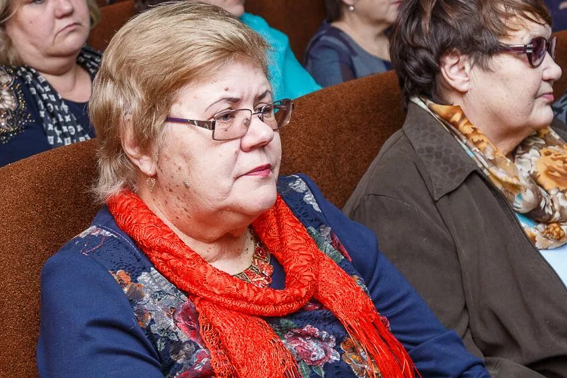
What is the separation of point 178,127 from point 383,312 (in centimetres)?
40

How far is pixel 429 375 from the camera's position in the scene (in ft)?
5.23

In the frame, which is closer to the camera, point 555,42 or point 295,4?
point 555,42

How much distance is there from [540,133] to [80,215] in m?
0.89

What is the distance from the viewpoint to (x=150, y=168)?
1.46m

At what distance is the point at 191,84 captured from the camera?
1.44 meters

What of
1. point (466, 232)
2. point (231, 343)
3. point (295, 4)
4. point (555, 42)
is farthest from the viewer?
point (295, 4)

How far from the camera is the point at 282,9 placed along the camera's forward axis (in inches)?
143

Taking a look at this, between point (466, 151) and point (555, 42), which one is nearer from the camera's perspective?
point (466, 151)

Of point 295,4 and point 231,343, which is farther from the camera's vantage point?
point 295,4

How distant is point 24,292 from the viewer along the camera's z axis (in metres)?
1.40

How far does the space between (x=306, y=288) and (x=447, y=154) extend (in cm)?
45

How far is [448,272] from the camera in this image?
1740 millimetres

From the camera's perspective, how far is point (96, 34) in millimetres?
2889

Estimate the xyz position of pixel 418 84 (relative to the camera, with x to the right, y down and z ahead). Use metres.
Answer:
(0.23, -0.18, 1.97)

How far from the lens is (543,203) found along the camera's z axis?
186 cm

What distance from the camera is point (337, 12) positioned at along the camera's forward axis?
139 inches

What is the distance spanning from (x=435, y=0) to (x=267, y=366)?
2.73 ft

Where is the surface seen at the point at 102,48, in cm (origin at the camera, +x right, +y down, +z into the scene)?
(-45, -35, 286)

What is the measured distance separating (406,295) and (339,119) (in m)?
0.43

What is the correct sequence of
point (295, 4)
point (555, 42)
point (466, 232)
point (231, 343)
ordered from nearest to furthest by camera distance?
point (231, 343)
point (466, 232)
point (555, 42)
point (295, 4)

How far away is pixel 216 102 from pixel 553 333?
27.1 inches

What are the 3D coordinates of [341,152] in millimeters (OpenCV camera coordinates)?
(97, -61, 1928)
